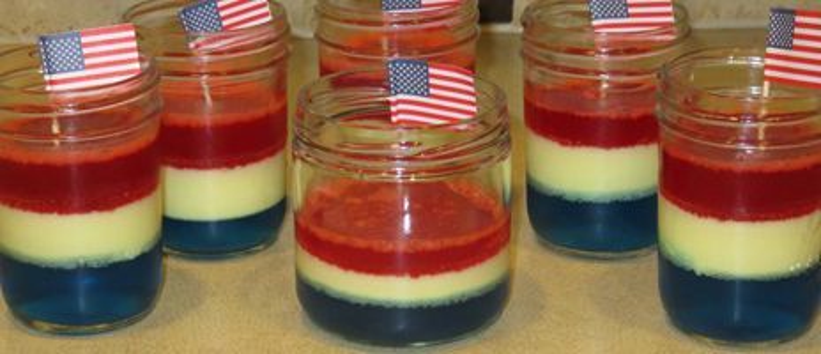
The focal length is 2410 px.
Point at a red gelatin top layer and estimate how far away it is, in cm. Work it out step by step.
Position in the image: (402, 227)
Opposite edges: (296, 225), (508, 229)
Span in the image = √((508 - 296)² + (229 - 225)²) = 212 px
Real span ≈ 8.4 cm
Distance = focal length · real span / span in the image = 2410 · 8.4 / 212 = 95.5 cm
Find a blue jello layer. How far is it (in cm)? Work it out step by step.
Position in the image: (402, 317)
Opposite edges: (308, 315), (496, 315)
Span in the image = 496 - 308 = 188 px
Real span ≈ 7.5 cm
Distance = focal length · real span / span in the image = 2410 · 7.5 / 188 = 96.1 cm
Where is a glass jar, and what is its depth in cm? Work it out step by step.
Position in the image: (398, 215)
Opposite edges: (356, 73), (434, 342)
Span in the image = √((434 - 356)² + (342 - 73)²) = 280 px
Real span ≈ 11.1 cm
Distance = focal length · real span / span in the image = 2410 · 11.1 / 280 = 95.5 cm
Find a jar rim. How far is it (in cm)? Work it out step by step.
Position in the image: (407, 138)
Opposite edges: (294, 119), (508, 142)
Span in the image = √((508 - 294)² + (142 - 119)²) = 215 px
Real span ≈ 8.5 cm
Distance = focal length · real span / span in the image = 2410 · 8.5 / 215 = 95.3 cm
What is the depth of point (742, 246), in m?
0.946
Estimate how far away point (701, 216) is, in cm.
94.9
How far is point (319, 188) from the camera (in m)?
0.970
